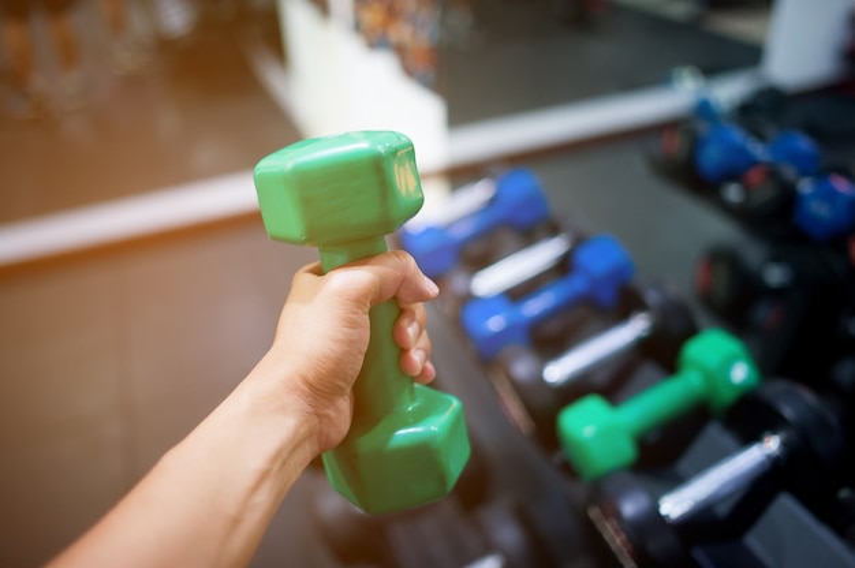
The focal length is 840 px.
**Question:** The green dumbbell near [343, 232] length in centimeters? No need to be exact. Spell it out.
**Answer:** Nineteen centimetres.

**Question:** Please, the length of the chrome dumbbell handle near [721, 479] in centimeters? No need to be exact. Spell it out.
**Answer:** Ten centimetres.

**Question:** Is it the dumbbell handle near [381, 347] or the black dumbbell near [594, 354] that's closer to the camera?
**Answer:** The dumbbell handle.

